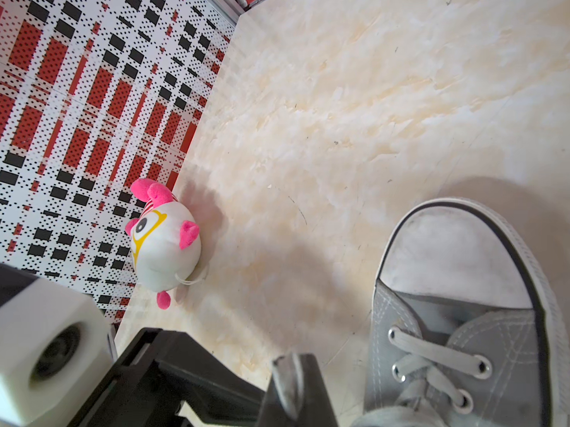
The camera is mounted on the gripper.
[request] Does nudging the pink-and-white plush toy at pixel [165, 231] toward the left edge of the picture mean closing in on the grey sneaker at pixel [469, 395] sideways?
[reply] No.
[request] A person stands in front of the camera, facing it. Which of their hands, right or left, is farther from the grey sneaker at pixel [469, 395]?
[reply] Right.
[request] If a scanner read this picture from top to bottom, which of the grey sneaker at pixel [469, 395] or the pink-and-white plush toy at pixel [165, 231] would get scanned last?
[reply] The grey sneaker.
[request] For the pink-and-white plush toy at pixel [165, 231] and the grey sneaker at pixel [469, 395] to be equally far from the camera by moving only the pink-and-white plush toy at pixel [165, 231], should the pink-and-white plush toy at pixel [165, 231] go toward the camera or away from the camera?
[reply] Toward the camera.
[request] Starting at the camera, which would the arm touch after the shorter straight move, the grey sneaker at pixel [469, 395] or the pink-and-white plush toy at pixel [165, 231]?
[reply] The grey sneaker.
